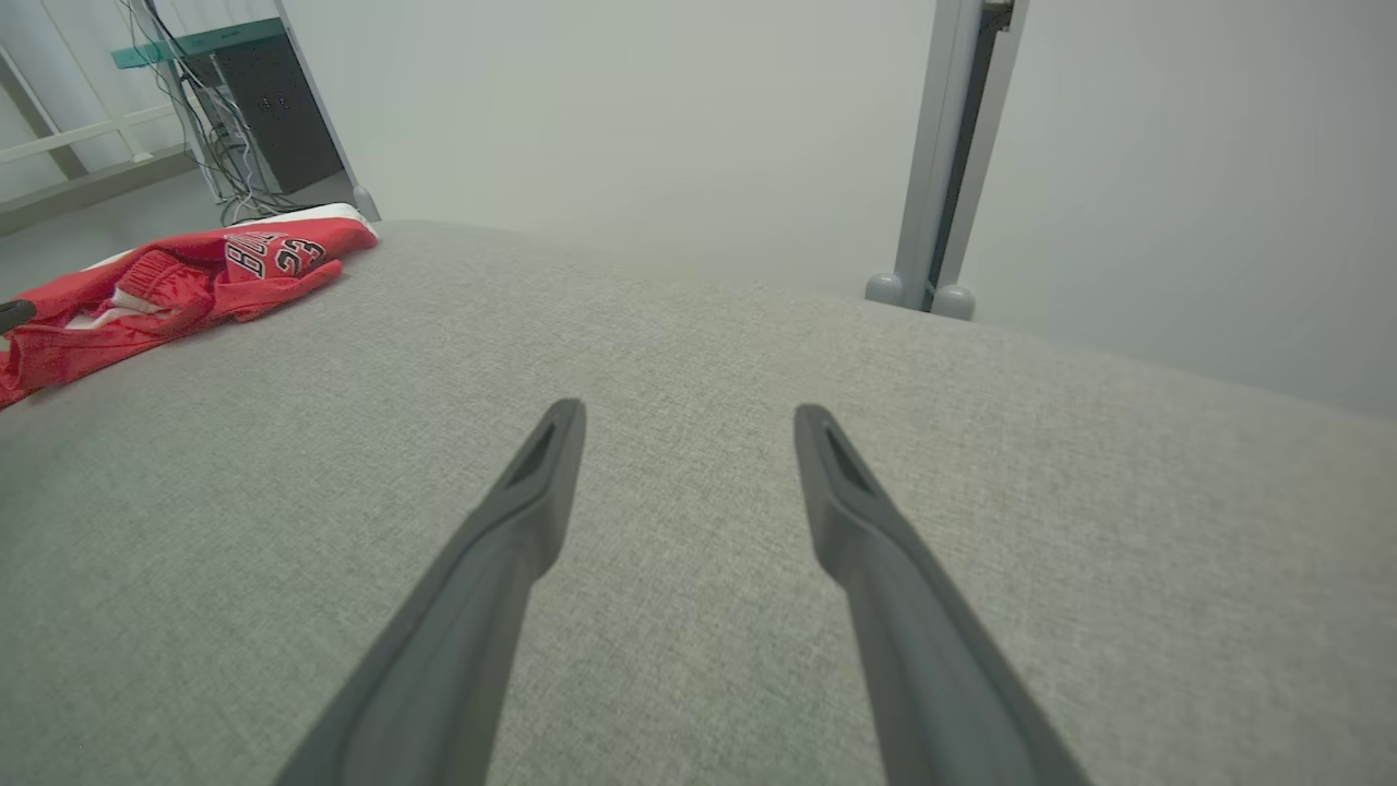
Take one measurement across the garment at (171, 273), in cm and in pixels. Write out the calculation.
Actual size: about 6.2 cm
Opposite edges: (160, 240), (193, 333)
Apparent size = sqrt((193 - 160)^2 + (333 - 240)^2) = 99 px
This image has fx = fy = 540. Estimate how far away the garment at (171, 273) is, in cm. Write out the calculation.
Depth = focal length * actual size / apparent size = 540 * 6.2 / 99 = 33.8 cm
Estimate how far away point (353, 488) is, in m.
0.209
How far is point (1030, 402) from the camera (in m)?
0.227
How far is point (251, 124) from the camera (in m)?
1.598
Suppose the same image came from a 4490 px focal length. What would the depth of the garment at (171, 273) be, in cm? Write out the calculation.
Depth = focal length * actual size / apparent size = 4490 * 6.2 / 99 = 281.2 cm
